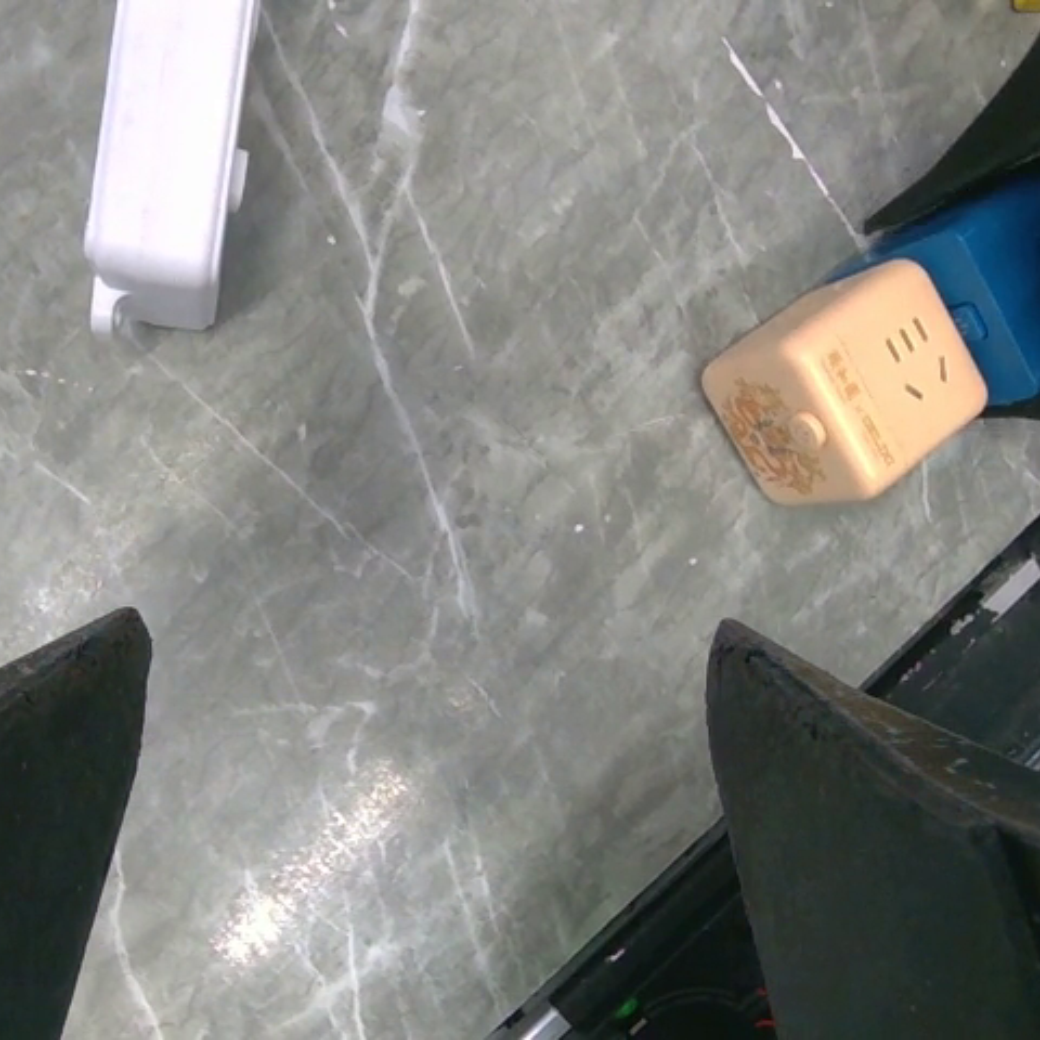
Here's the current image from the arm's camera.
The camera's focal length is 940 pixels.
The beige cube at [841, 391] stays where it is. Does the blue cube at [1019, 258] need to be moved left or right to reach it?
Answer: Left
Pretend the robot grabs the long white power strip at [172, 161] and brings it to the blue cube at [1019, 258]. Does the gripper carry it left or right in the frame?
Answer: Right
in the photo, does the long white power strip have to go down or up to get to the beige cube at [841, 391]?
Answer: Down
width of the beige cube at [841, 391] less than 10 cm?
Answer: Yep
